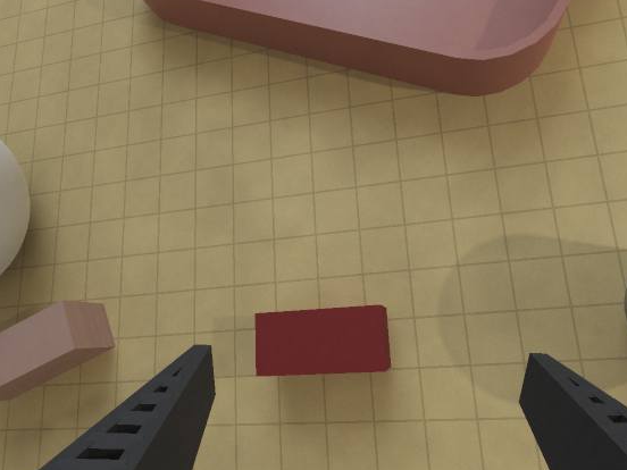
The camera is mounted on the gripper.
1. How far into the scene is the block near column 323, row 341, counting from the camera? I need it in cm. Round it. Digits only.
21
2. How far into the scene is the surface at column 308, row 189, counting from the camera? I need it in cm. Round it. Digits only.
26
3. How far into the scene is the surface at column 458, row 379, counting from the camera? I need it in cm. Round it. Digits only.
22
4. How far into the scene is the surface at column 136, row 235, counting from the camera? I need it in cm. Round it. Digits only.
28
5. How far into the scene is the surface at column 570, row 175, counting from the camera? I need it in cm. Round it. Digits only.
22
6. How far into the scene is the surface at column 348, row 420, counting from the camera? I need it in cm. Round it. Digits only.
23
